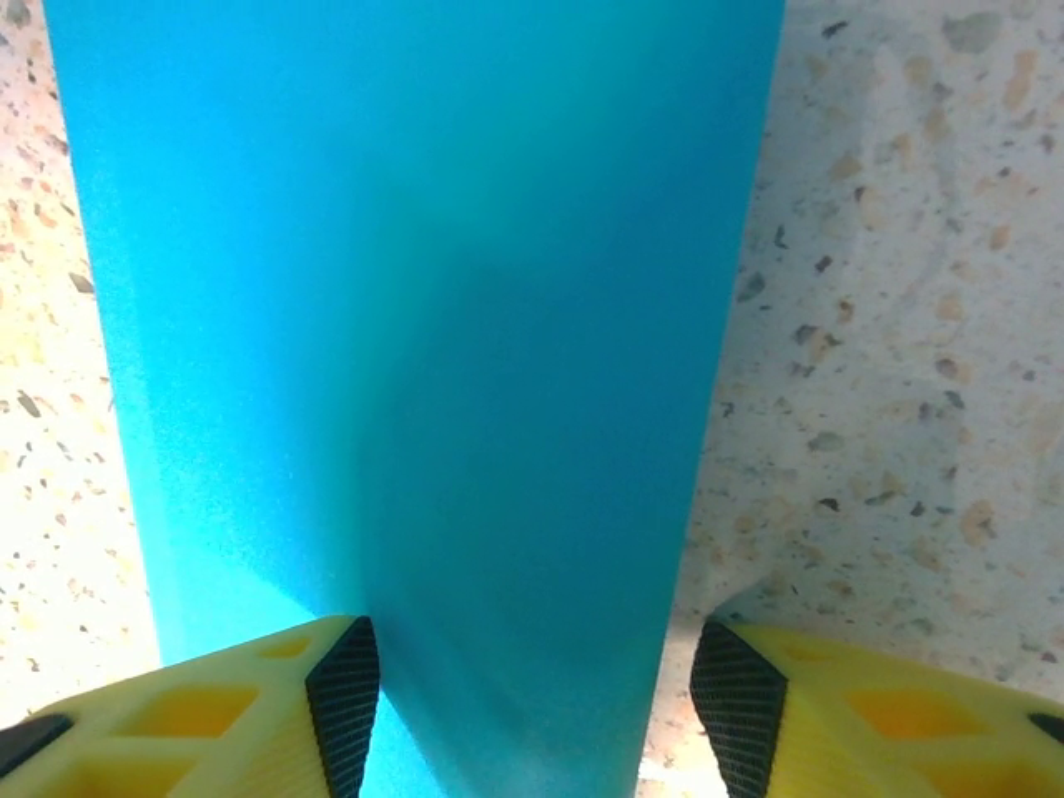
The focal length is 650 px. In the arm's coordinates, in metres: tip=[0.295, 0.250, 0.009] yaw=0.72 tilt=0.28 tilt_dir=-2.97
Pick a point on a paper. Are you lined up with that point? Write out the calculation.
Paper: at (418, 300)
Where the gripper would land: (545, 642)
Gap right in the image ≈ -0.015 m
Gap up in the image ≈ 0.049 m
Image right, in the arm's axes = (cos(yaw), sin(yaw)) = (cos(0.72), sin(0.72)) = (0.752, 0.659)
Image up, in the arm's axes = (-sin(yaw), cos(yaw)) = (-0.659, 0.752)
Move = gap right × image right + gap up × image up = -0.015 × (0.752, 0.659) + 0.049 × (-0.659, 0.752) = (-0.044, 0.027) m
Target = tip + move = (0.295, 0.250) + (-0.044, 0.027) = (0.251, 0.277) m
Length of the move = √((-0.044)² + 0.027²) = 0.052 m
Lined up (within 0.02 m)? 0.052 ≥ 0.02, so no
